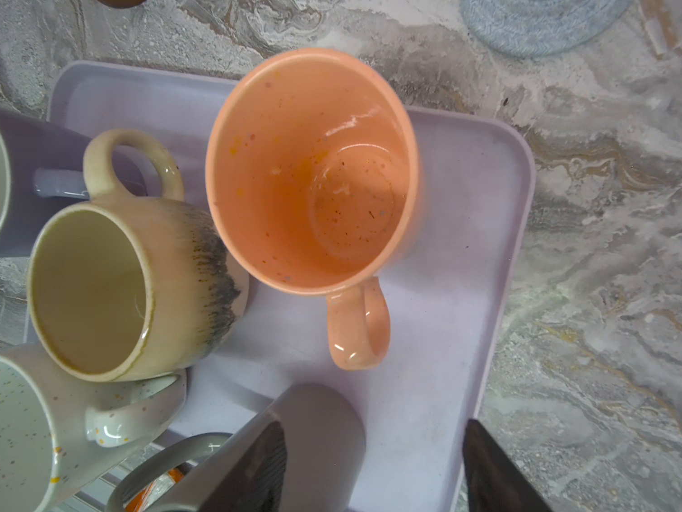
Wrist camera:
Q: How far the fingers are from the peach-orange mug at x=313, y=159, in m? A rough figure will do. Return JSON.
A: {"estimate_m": 0.16}
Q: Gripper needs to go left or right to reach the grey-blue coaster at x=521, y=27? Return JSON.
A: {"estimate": "right"}
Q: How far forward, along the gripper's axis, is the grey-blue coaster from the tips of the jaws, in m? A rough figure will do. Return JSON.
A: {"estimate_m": 0.16}
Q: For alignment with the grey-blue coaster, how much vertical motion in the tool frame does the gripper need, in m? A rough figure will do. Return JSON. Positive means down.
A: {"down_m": -0.13}
